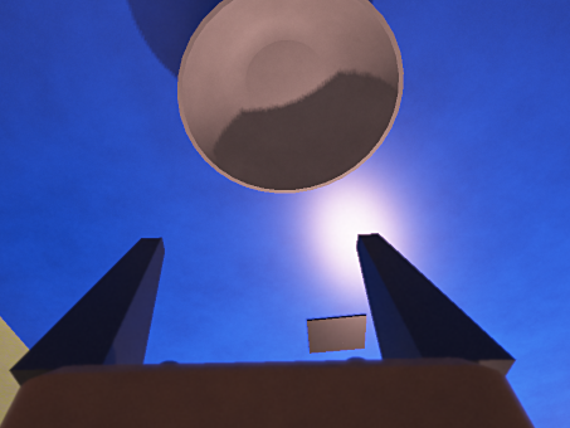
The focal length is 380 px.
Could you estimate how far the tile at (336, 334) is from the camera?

0.500 m

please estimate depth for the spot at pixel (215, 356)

0.522 m

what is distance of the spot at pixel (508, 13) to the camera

0.271 m

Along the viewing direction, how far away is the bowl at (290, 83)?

0.285 m

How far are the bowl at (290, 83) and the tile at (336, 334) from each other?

0.336 m

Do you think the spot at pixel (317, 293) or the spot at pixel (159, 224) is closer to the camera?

the spot at pixel (159, 224)

